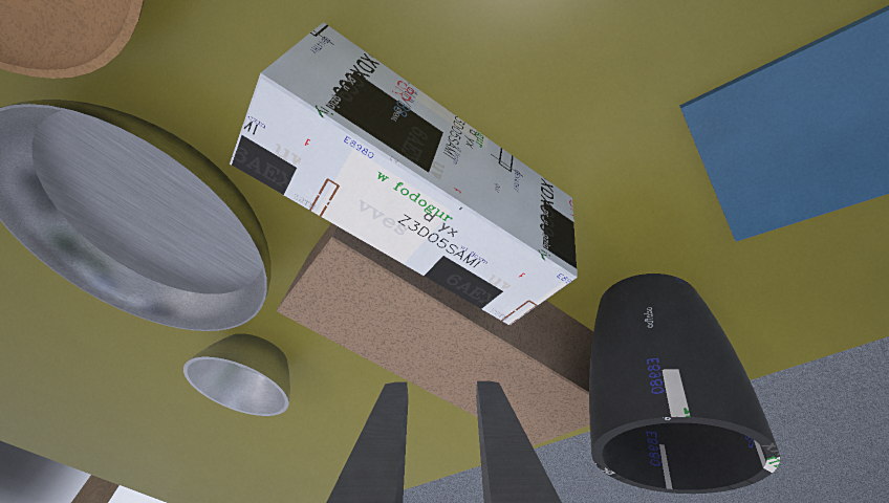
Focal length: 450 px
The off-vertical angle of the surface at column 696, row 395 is 1°.
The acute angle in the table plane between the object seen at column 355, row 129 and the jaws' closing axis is 33°.
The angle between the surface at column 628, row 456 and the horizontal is 89°.
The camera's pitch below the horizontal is 46°.
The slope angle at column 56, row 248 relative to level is 68°.
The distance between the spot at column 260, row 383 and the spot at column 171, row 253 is 12.3 cm.
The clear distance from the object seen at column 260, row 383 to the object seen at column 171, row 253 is 2.2 cm.
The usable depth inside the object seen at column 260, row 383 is 2.4 cm.
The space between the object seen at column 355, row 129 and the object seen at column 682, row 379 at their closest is 4.2 cm.
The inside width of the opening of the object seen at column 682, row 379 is 5.3 cm.
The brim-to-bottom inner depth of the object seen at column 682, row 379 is 6.7 cm.
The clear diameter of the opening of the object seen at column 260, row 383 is 6.5 cm.
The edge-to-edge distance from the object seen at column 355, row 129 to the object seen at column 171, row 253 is 4.0 cm.
